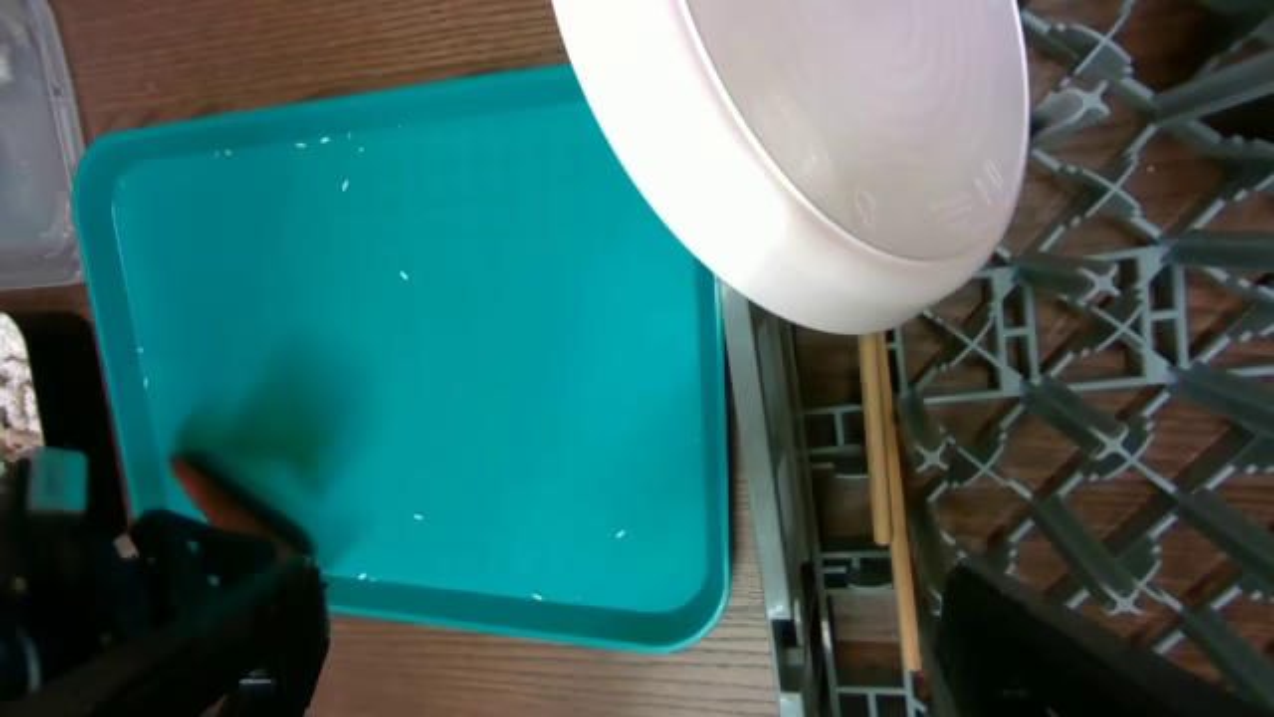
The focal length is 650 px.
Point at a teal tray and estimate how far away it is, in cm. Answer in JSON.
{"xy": [405, 299], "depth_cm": 36.7}
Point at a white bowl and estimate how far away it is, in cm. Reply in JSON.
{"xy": [811, 120], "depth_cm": 14.9}
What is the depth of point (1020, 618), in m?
0.077
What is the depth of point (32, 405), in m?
0.419
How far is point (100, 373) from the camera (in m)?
0.451
